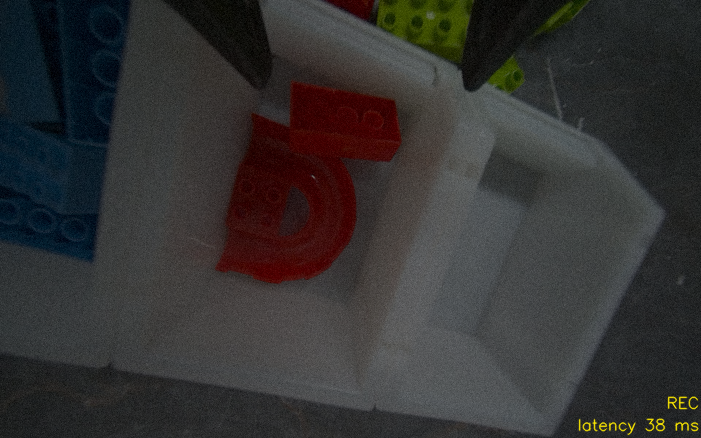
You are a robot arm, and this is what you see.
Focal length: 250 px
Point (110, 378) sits 18.4 cm from the camera.
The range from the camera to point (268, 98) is 16.1 cm.
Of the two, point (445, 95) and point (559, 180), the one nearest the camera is point (445, 95).
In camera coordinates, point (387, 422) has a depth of 23.1 cm.
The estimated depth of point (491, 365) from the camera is 19.1 cm.
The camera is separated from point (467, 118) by 10.7 cm.
